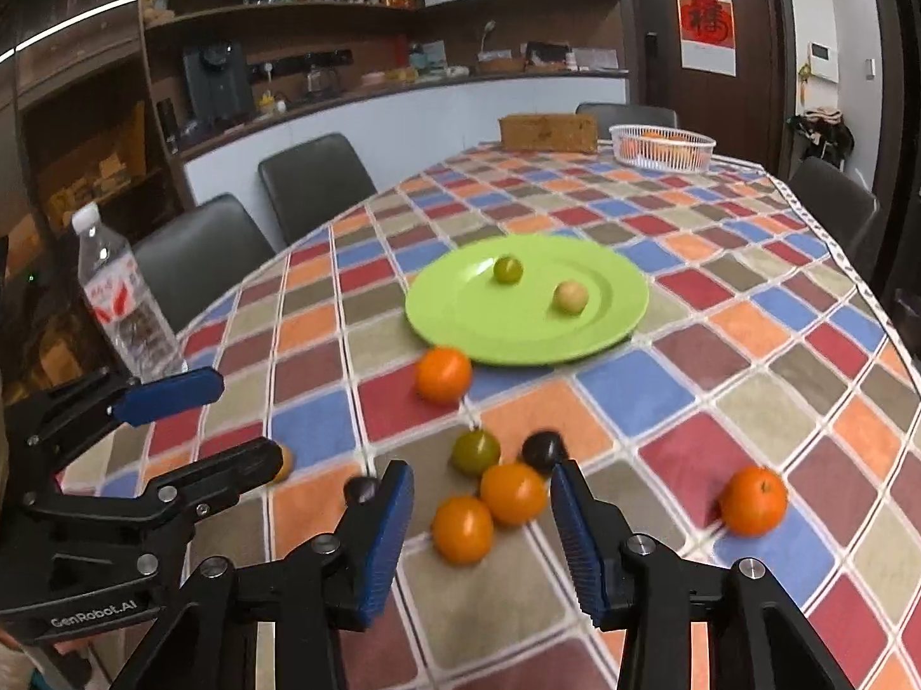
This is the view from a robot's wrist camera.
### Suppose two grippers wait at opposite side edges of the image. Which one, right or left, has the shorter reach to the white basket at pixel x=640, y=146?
right

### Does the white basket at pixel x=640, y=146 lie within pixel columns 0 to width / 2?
no

